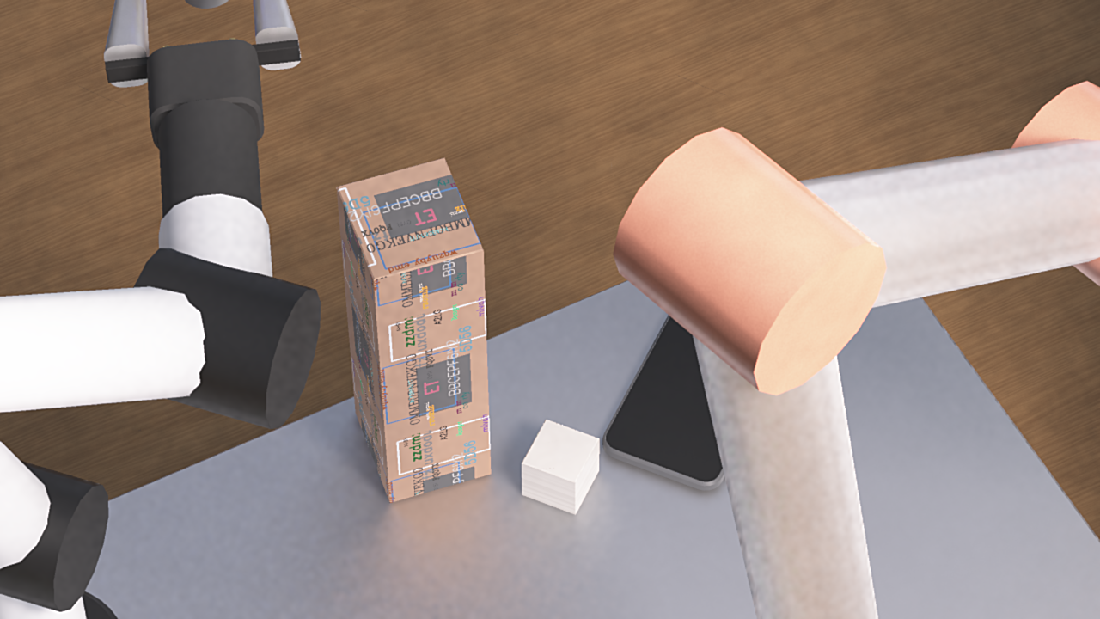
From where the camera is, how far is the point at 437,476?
2.188 meters

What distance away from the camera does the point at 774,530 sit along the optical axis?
1560 mm

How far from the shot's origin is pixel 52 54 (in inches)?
129.44

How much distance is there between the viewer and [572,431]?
2182 millimetres

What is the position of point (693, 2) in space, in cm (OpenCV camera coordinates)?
(13.0, -27.6, 332.0)

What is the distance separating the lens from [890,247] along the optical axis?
4.749ft

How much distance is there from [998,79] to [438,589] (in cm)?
125.4

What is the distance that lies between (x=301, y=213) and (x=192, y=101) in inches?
51.47

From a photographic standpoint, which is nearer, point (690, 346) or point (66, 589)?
point (66, 589)

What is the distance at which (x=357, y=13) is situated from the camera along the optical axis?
10.875 ft

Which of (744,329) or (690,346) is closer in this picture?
(744,329)

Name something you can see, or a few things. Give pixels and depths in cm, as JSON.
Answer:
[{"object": "box", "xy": [416, 327], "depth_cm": 206.5}]

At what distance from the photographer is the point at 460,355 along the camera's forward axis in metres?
2.099

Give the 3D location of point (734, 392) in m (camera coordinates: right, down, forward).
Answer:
(0.073, 0.033, 1.455)

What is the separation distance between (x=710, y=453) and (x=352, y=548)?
221 millimetres

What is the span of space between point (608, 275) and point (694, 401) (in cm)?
91.5

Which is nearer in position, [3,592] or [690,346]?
[3,592]

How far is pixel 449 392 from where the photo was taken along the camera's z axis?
6.969ft
